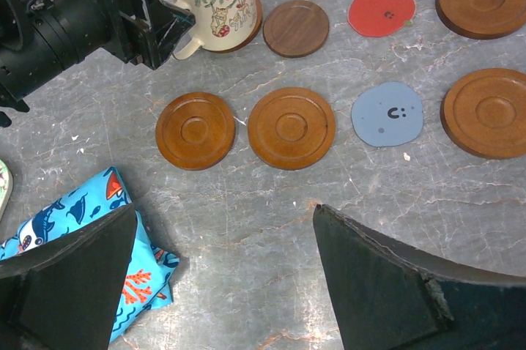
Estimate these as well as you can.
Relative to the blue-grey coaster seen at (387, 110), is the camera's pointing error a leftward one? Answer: Yes.
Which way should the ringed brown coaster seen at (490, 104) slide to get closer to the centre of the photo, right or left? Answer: Left.
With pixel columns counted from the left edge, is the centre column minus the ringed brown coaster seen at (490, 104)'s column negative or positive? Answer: Negative.
